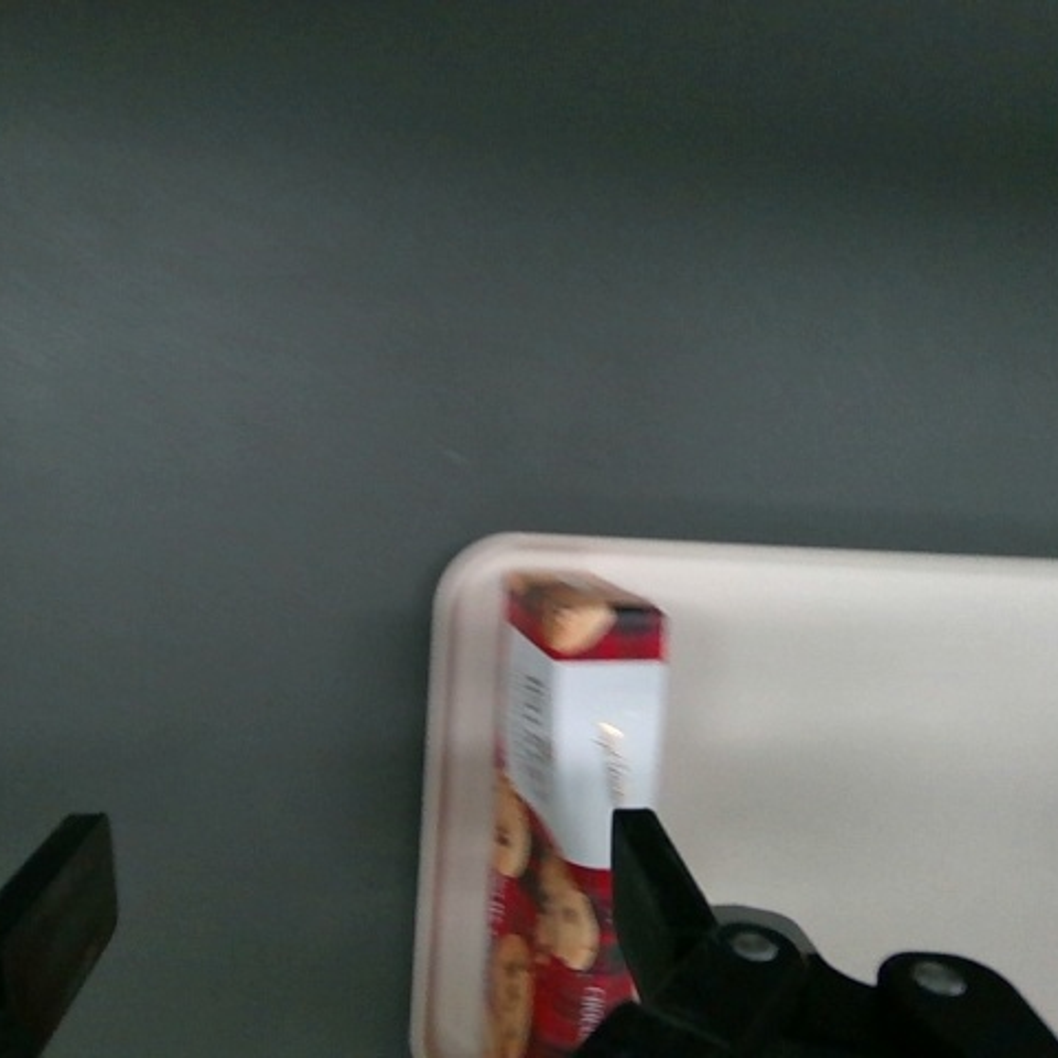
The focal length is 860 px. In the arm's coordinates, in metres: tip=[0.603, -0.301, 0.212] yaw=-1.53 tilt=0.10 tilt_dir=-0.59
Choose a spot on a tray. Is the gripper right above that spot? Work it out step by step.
Tray: at (889, 770)
Going straight down, the gripper lands at: (359, 637)
Error right in the picture ≈ 0.217 m
Error up in the picture ≈ -0.062 m
Picture right, in the arm's axes = (cos(yaw), sin(yaw)) = (cos(-1.53), sin(-1.53)) = (0.041, -0.999)
Picture up, in the arm's axes = (-sin(yaw), cos(yaw)) = (0.999, 0.041)
Move = error right × picture right + error up × picture up = 0.217 × (0.041, -0.999) + (-0.062) × (0.999, 0.041) = (-0.053, -0.219) m
Target = tip + move = (0.603, -0.301) + (-0.053, -0.219) = (0.550, -0.520) m
Distance to move = √((-0.053)² + (-0.219)²) = 0.225 m
Lined up (within 0.02 m)? 0.225 ≥ 0.02, so no
